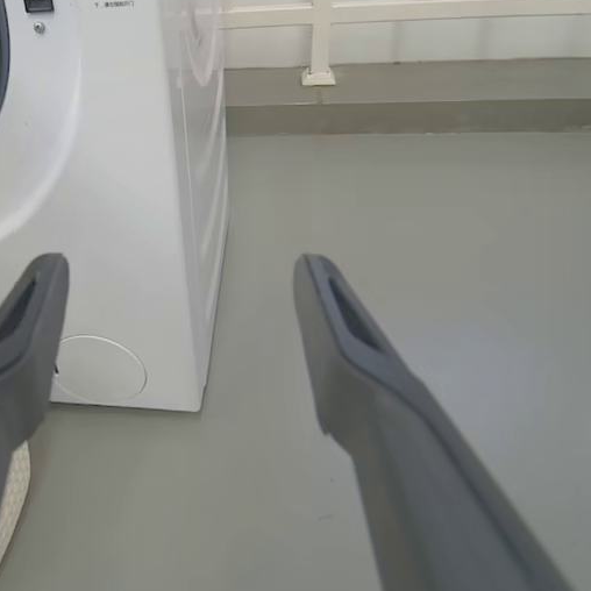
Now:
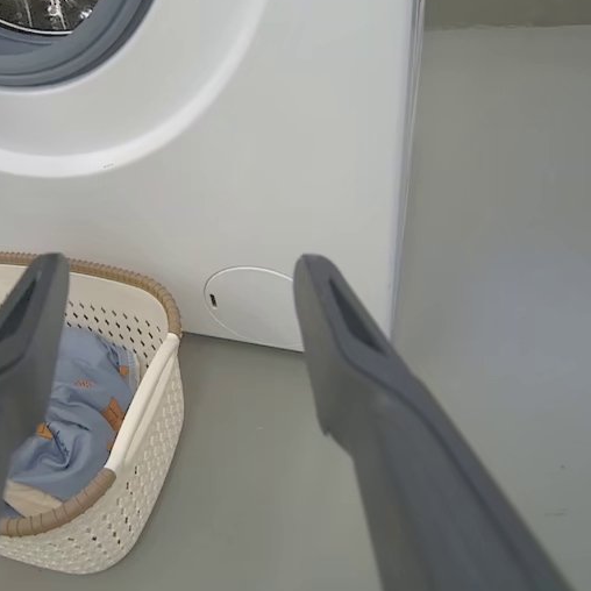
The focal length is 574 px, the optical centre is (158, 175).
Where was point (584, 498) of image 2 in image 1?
[336, 503]
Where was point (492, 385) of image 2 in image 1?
[275, 423]
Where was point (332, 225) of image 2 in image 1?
[137, 298]
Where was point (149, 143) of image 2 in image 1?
out of view
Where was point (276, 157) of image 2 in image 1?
[91, 246]
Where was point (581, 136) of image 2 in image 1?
[352, 221]
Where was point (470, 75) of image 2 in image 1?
[275, 171]
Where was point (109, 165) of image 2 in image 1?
out of view
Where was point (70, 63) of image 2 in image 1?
out of view
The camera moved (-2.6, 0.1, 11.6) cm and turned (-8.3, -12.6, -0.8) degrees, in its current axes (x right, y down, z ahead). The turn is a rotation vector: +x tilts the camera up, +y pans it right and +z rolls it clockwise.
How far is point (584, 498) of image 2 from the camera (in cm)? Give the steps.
Same point in image 1: (336, 503)
Lens distortion: too large to triangulate
Depth by eye ≈ 37.8 cm
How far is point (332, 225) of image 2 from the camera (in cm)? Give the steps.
Same point in image 1: (137, 298)
Lens distortion: small
With the camera's turn undone = (137, 298) rotated by (8.3, 12.6, 0.8) degrees = (263, 215)
Disparity in x = 263 - 332 = -69 px
Pixels from centre = 263 - 158 = 105 px
Depth = (focal length * move right - pixels from centre * move ahead) / disparity = (574 * (-2.6) - 105 * 11.6) / (-69) = (-1492.4 - 1218) / (-69) = -2710.4 / (-69) = 39.3 cm
